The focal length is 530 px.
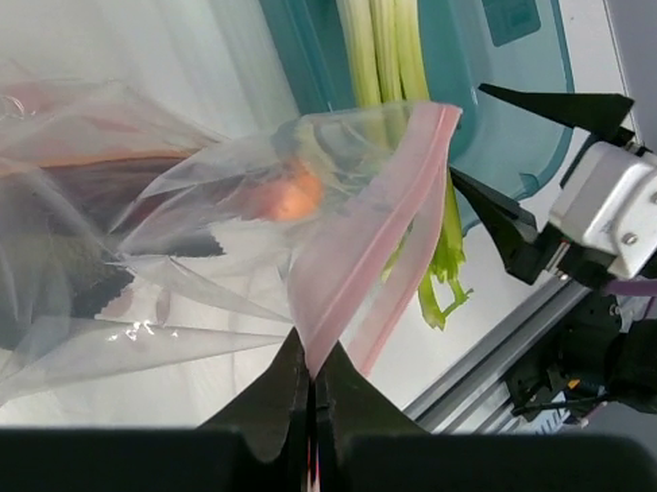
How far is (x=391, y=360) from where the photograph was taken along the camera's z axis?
0.480m

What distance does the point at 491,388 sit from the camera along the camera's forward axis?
0.548 m

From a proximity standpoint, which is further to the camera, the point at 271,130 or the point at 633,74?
the point at 633,74

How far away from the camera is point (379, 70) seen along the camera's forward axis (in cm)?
37.2

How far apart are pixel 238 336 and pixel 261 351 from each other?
2.6 centimetres

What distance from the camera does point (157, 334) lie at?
36.0cm

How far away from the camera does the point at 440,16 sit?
488 millimetres

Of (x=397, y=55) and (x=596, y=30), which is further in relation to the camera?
(x=596, y=30)

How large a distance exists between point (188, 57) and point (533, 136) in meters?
0.305

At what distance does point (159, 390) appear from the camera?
1.213 ft

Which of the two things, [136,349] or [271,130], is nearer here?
[136,349]

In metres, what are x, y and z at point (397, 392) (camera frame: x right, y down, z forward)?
(0.064, 0.137, 0.486)

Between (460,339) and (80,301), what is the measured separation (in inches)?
13.93

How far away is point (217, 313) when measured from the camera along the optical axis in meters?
0.381

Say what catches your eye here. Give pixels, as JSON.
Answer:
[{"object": "zipper", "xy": [366, 246]}]

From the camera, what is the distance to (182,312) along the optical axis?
368mm

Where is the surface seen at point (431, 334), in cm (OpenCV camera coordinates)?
(9.8, 8.6, 50.2)

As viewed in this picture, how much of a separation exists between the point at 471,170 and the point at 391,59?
17.0 cm
